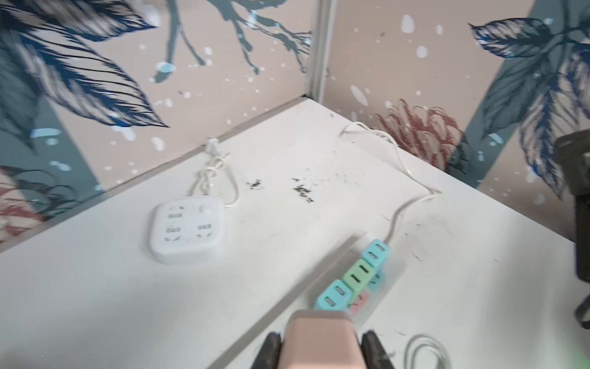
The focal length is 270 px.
Does the spot at pixel <588, 98> or the pink plug @ <322, 363> sit farther from the camera? The spot at pixel <588, 98>.
Does the spot at pixel <175, 42> or the spot at pixel <309, 152> sit farther from the camera? The spot at pixel <309, 152>.
Does the spot at pixel <44, 166> or the spot at pixel <195, 72> sit farther from the camera? The spot at pixel <195, 72>.
Need depth of the spot at pixel <232, 227> from the camera. Round it. Spell it out. Forty-six centimetres.
I'd like the distance from the camera to the spot at pixel <270, 207>. Round it. Spell it out. Forty-nine centimetres.
If you measured straight from the spot at pixel <175, 42> to the pink plug @ <322, 363> with a ruler, what would you get? Round it. Spell it out. Fifty-five centimetres.
